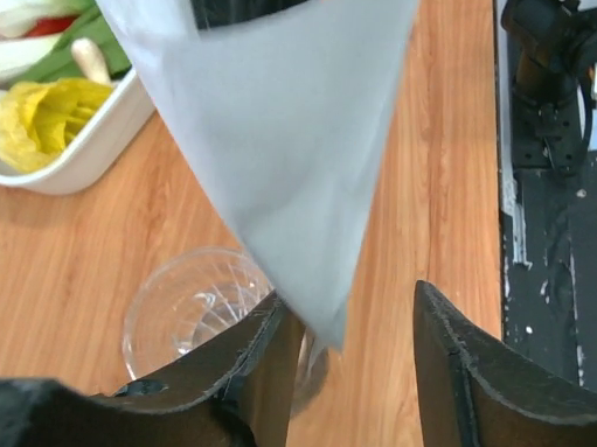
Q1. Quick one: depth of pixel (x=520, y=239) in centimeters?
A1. 46.9 cm

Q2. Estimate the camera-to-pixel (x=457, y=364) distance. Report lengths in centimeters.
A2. 8.4 cm

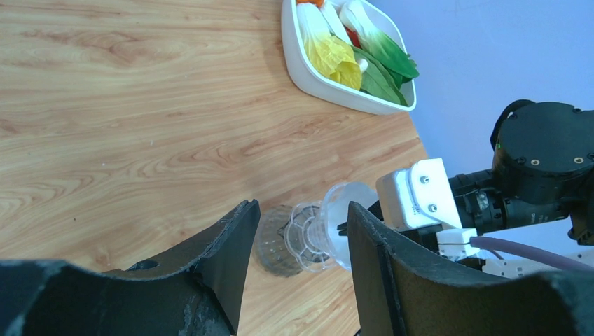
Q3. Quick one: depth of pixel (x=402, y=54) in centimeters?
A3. 70.4 cm

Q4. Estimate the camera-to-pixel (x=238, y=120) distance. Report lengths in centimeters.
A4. 50.3 cm

